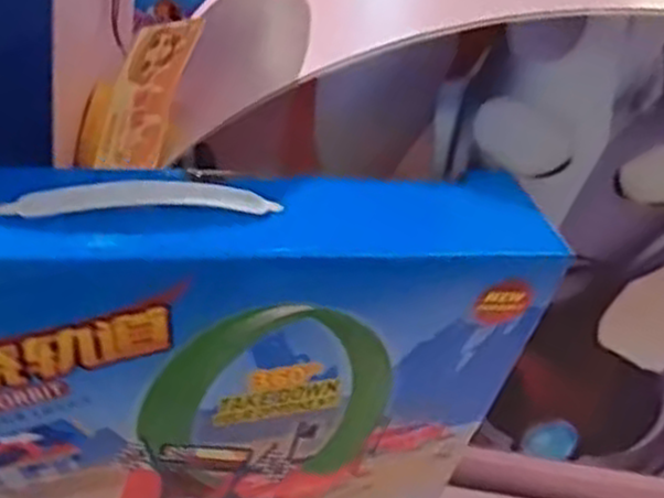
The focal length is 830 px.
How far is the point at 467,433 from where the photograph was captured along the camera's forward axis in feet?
1.57

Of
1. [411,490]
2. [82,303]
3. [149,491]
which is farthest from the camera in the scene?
[411,490]

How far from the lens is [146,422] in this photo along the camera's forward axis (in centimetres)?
40.3

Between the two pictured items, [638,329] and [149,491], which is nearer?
[149,491]

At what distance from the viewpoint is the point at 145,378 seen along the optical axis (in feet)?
1.26

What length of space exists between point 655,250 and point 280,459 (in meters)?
0.23

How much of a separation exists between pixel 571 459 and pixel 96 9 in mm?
430

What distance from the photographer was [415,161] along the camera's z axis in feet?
1.49

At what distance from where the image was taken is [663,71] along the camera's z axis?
1.424 feet

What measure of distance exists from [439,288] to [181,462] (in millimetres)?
161

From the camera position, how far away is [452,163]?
1.497 ft

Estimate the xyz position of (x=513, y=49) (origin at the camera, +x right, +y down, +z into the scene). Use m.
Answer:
(0.081, -0.091, 0.427)

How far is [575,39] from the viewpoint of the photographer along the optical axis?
42.4cm

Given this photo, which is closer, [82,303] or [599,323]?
[82,303]

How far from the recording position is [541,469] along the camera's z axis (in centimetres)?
59.3

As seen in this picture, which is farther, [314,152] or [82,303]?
[314,152]

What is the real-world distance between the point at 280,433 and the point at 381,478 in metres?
0.08

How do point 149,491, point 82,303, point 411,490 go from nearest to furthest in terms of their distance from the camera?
1. point 82,303
2. point 149,491
3. point 411,490

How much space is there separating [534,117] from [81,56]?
25.3 centimetres

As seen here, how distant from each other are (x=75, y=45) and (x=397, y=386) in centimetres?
26.6

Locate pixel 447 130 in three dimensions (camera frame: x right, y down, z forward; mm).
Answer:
(55, -57, 445)

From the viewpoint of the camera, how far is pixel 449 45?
1.391 ft

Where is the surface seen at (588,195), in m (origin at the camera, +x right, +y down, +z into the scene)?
(0.129, -0.025, 0.472)
